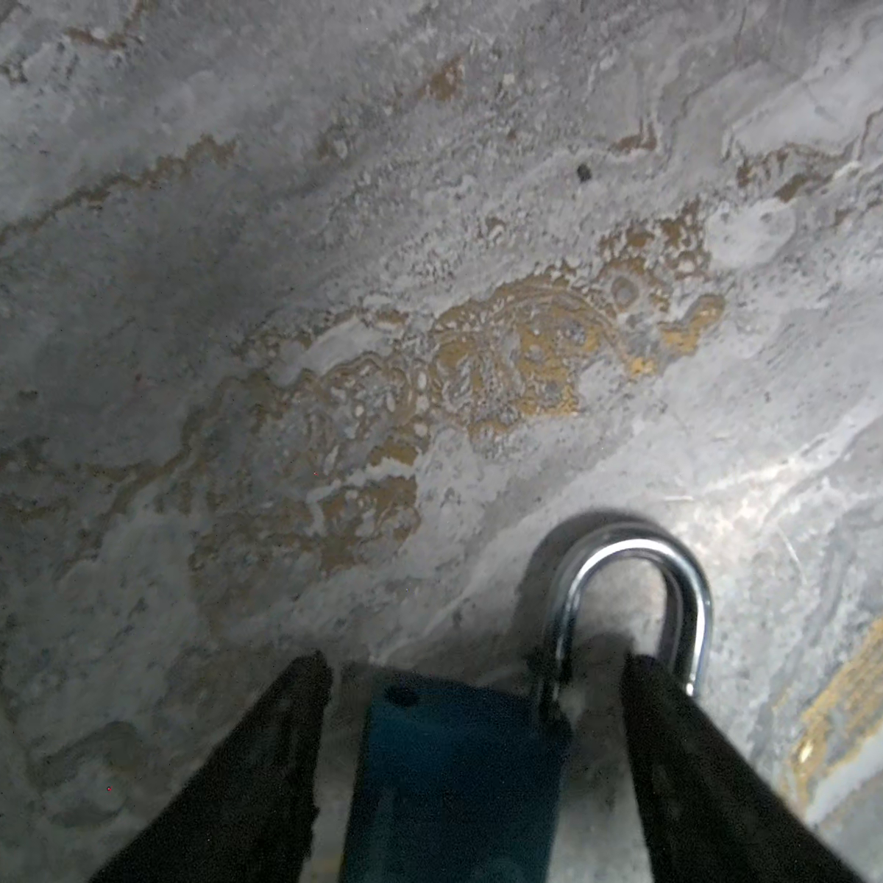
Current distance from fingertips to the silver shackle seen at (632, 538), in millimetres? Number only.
42

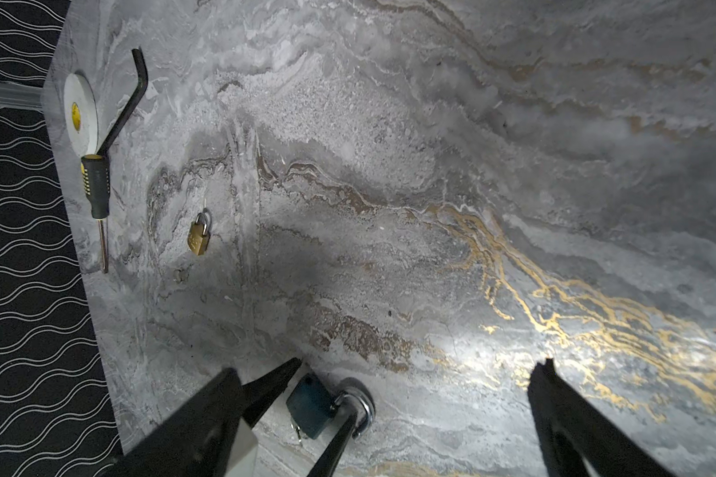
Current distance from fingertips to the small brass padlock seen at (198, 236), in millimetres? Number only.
284

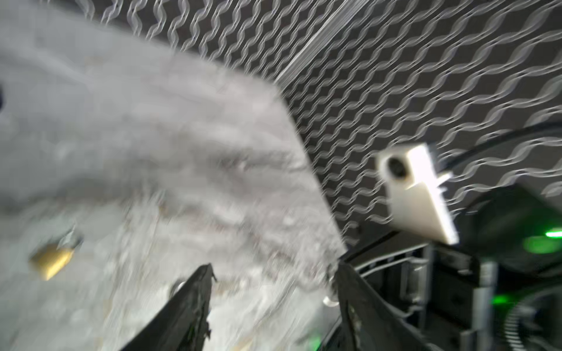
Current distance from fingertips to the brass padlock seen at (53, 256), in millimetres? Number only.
284

